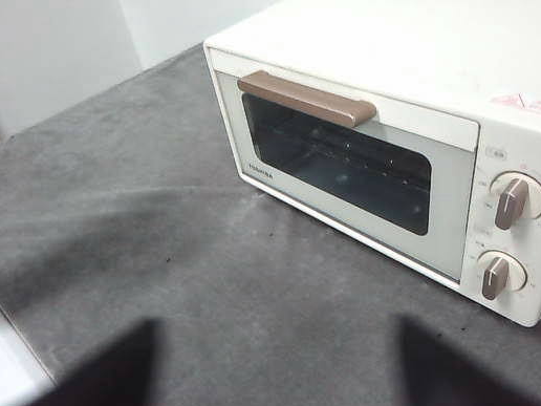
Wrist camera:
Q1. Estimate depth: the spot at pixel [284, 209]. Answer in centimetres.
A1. about 57.5 centimetres

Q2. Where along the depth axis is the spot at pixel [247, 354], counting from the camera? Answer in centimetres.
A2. about 43.0 centimetres

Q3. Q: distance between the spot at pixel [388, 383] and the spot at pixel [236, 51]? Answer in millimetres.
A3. about 326 millimetres

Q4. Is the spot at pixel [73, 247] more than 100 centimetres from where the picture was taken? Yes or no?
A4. no

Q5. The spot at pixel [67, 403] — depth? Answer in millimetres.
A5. about 80 millimetres

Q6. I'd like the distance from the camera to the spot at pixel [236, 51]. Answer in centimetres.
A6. about 45.2 centimetres

